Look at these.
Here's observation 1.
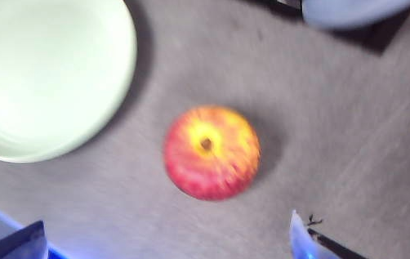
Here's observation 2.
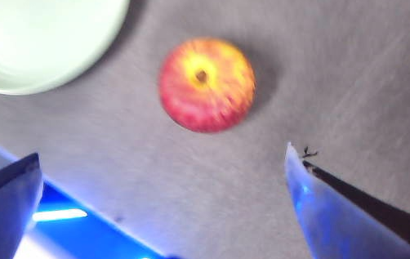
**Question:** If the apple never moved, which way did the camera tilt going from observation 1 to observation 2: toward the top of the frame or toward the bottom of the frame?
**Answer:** Toward the bottom of the frame.

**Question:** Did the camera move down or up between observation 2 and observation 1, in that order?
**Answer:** Up.

